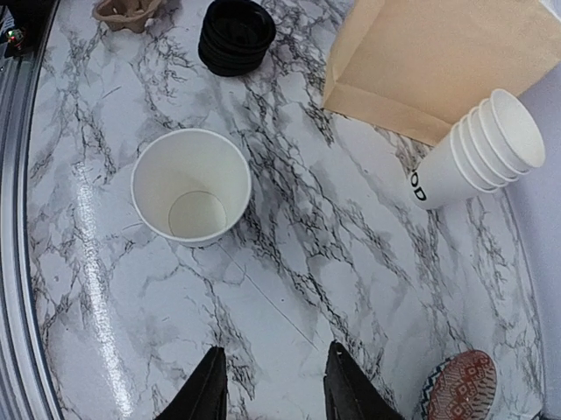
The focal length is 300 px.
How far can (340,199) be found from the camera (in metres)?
0.352

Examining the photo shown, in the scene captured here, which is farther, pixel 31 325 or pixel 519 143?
pixel 31 325

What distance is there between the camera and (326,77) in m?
0.386

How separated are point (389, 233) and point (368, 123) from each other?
155 mm

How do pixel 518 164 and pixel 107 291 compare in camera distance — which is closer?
pixel 518 164

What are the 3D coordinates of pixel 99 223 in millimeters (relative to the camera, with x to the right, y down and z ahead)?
(-187, 17, 289)

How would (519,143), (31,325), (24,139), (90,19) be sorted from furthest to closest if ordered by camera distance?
(90,19), (24,139), (31,325), (519,143)

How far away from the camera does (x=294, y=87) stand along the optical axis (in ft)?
1.282

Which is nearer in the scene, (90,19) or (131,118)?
(131,118)

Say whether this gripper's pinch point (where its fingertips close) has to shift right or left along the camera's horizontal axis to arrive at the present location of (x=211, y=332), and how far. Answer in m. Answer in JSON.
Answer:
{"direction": "left", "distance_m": 0.063}

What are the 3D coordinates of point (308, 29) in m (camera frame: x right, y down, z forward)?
(0.059, -0.295, 0.438)

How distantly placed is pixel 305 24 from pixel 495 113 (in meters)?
0.350

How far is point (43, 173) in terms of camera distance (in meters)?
0.289

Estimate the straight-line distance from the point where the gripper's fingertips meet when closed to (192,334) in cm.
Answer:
21.4

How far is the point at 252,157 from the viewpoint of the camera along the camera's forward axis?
346 mm

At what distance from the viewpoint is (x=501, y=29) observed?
0.199 metres

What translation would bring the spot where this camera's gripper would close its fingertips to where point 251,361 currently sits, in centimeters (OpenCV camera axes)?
(-2.4, 10.5, 18.6)

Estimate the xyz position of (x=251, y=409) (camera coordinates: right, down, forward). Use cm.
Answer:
(-2.3, 20.7, 26.3)

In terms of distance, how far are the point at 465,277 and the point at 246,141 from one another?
0.350 metres

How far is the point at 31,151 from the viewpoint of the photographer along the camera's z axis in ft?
0.959

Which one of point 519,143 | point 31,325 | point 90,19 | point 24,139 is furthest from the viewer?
point 90,19

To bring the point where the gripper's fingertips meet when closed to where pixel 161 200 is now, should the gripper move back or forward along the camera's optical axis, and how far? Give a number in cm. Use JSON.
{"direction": "forward", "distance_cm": 17.7}

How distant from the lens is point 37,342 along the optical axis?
0.236 m

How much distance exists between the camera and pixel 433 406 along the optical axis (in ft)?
0.813

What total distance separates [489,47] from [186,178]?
0.339 m

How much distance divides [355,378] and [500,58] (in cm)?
33.9

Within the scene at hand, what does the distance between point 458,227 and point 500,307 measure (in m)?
0.153
